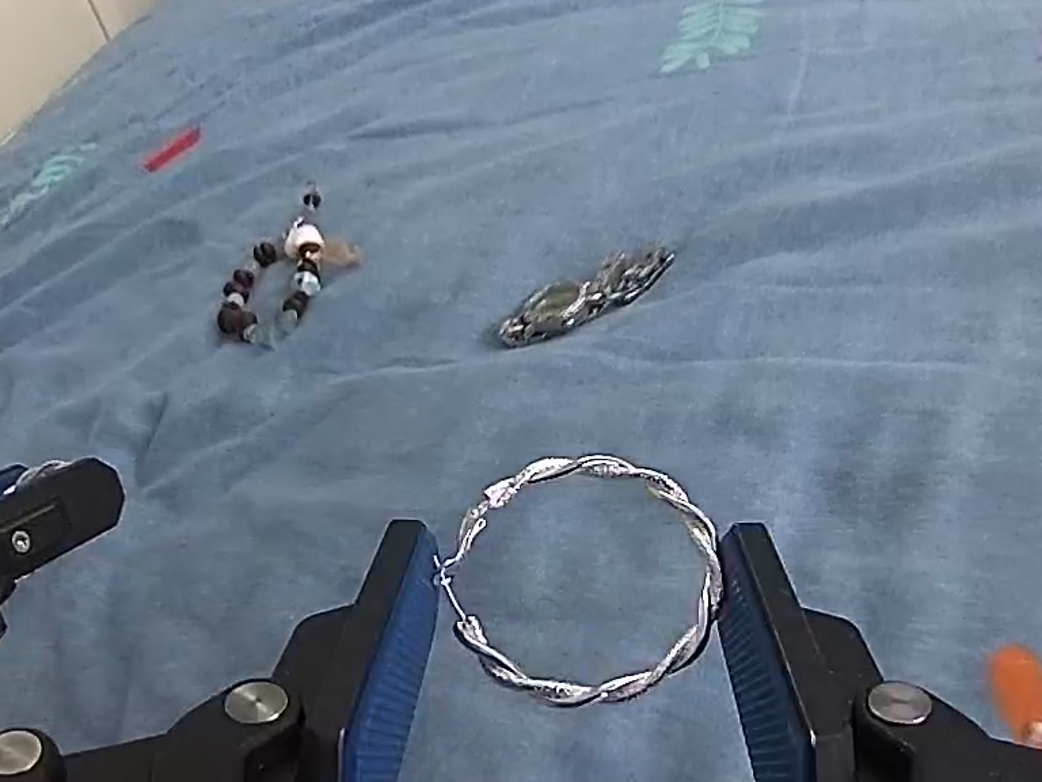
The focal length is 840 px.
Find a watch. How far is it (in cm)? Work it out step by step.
Position in the image: (586, 296)
Edges: (497, 339), (673, 253)
Apparent size = √((673 - 497)² + (339 - 253)²) = 196 px
Physical size ≈ 6.8 cm
Depth = focal length · physical size / apparent size = 840 · 6.8 / 196 = 29.1 cm
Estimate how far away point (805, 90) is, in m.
0.361
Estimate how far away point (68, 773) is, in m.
0.065
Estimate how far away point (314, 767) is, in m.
0.070
